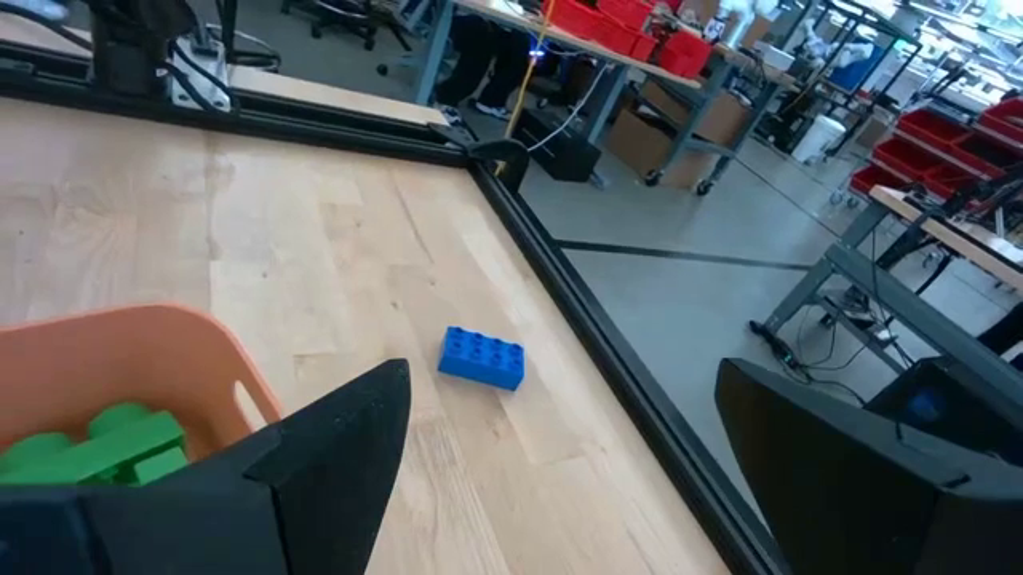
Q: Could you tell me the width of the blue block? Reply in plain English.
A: I'd say 3.4 centimeters.
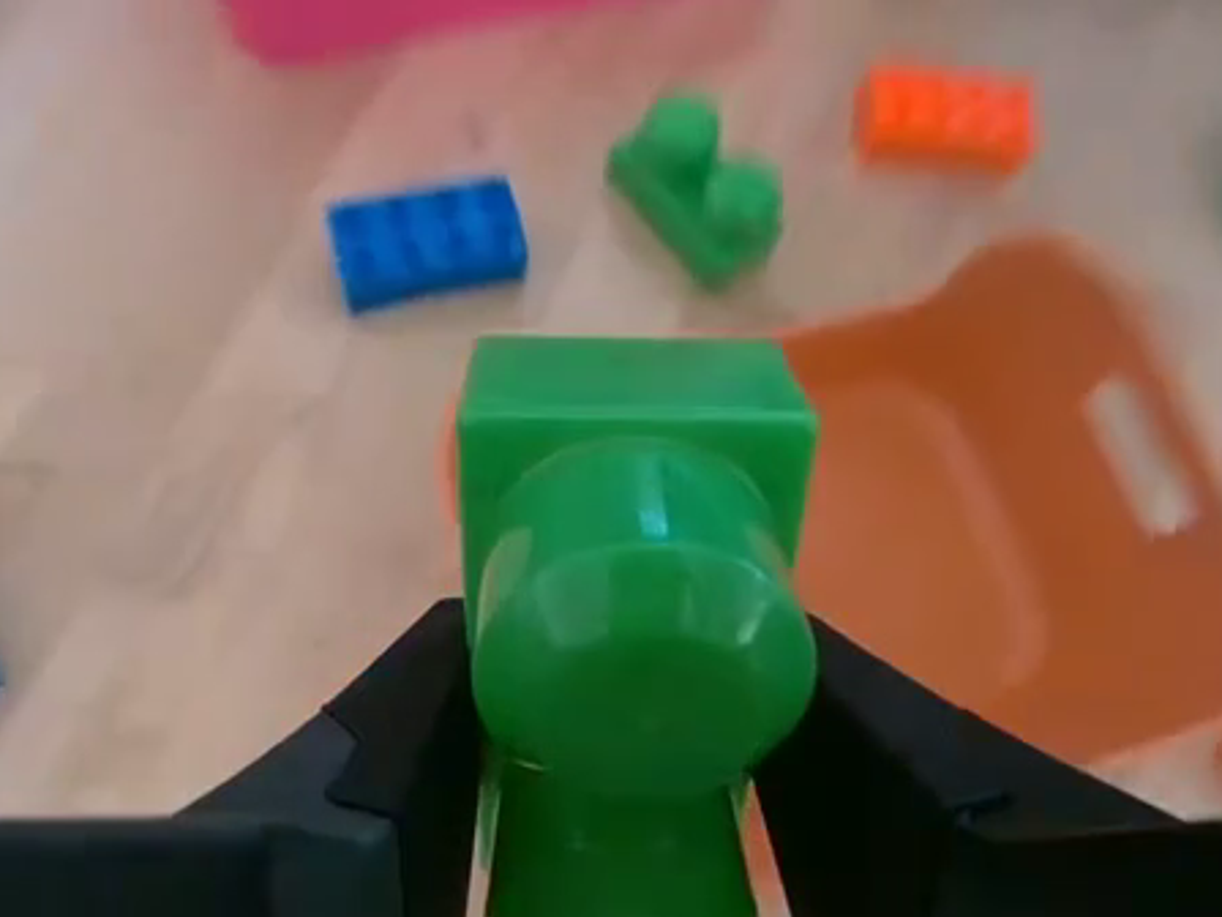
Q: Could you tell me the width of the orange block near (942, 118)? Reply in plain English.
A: I'd say 3.2 centimeters.
